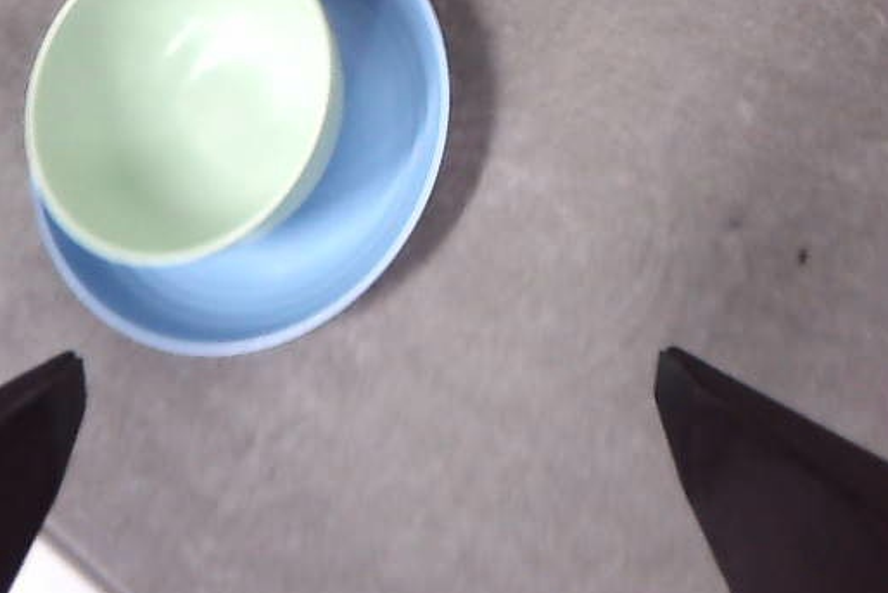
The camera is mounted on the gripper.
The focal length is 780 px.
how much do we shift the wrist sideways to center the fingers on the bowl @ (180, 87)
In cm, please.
left 8.7 cm
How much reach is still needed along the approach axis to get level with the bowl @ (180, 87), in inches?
around 9.6 in
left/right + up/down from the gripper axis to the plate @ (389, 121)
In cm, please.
right 0.8 cm / down 2.0 cm
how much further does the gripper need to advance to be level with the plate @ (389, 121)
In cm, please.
around 21.0 cm
